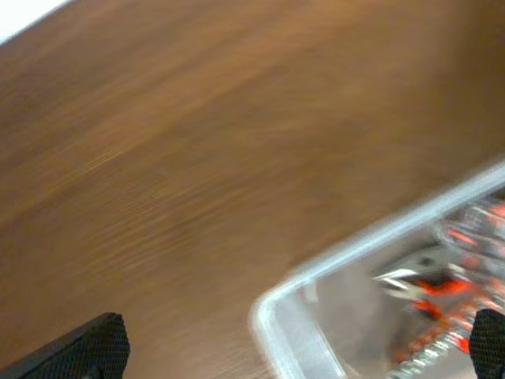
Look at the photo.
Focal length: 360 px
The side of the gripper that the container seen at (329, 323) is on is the right.
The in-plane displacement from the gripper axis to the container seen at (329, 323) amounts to 3 centimetres to the right and 18 centimetres down.
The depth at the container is 34 centimetres.
